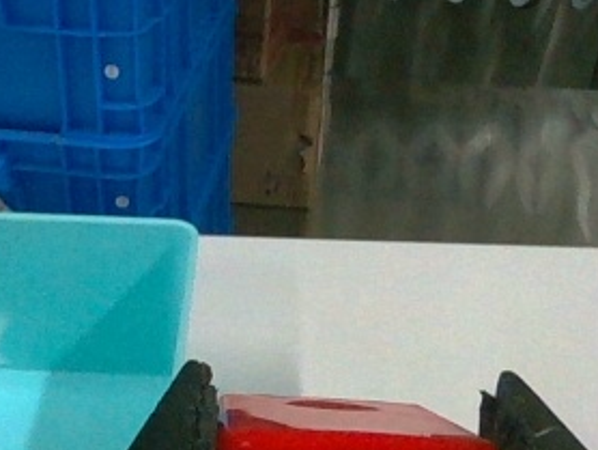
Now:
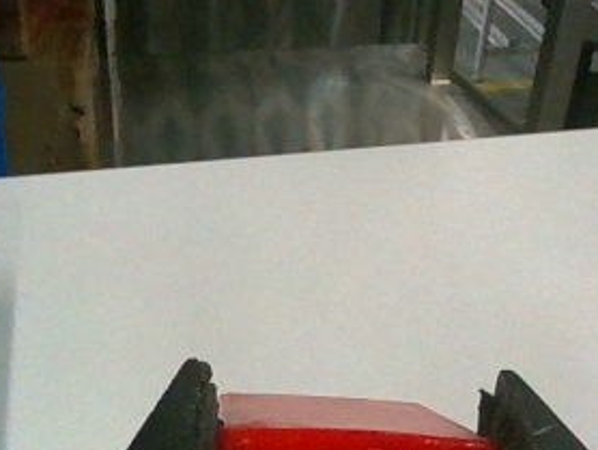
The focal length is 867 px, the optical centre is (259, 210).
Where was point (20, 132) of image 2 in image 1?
[244, 155]
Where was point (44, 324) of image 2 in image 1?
hidden
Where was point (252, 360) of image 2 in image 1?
out of view
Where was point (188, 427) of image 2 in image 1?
on the gripper
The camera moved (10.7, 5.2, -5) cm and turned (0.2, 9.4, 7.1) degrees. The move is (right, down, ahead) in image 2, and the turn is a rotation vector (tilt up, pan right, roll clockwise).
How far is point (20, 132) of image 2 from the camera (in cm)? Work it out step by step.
In image 1: (244, 155)
Lens distortion: small
Corrected for the turn = (244, 155) rotated by (-0.2, -9.4, -7.1) degrees = (94, 168)
Disparity in x = 94 - 20 = 74 px
Pixels from centre = 94 - 259 = -165 px
Depth = (focal length · move right - pixels from centre · move ahead) / disparity = (867 · 10.7 - (-165) · (-5)) / 74 = (9276.9 - 825) / 74 = 8451.9 / 74 = 114.2 cm
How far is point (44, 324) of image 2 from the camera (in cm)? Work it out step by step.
In image 1: hidden, so can't triangulate
Depth by eye ≈ 52.3 cm
